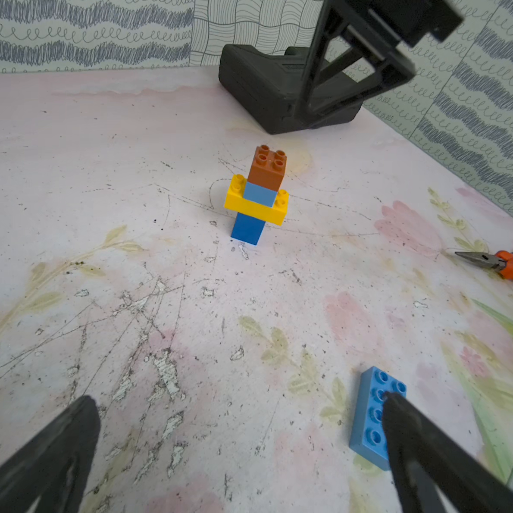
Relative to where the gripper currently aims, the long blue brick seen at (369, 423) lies 10 cm to the right and 13 cm down.
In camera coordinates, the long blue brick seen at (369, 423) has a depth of 23 cm.
